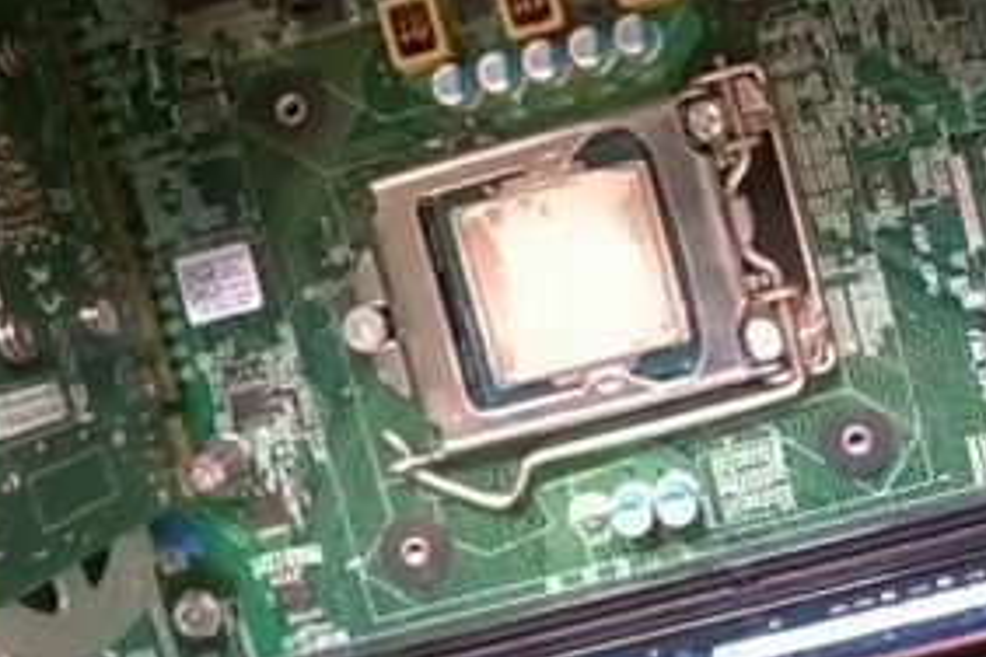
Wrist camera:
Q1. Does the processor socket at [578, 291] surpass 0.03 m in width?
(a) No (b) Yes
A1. b

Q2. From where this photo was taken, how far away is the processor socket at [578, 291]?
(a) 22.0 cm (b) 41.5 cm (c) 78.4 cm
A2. a

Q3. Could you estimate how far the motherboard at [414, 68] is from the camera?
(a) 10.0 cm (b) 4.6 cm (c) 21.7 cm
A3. c

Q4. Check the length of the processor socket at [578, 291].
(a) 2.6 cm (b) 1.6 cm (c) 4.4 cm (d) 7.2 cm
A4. d

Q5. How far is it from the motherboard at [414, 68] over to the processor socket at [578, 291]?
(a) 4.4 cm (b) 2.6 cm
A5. a

